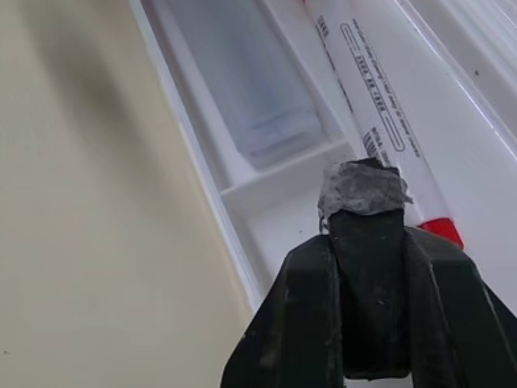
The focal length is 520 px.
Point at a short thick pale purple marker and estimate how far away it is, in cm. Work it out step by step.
Pixel: (219, 41)
Edges: (188, 44), (261, 8)
Size in the image = sqrt((261 - 188)**2 + (44 - 8)**2) = 81 px
Real size ~ 2.9 cm
Depth = focal length * real size / size in the image = 520 * 2.9 / 81 = 18.6 cm
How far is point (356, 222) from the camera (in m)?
0.093
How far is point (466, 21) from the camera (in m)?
0.168
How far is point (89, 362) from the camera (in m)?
0.139
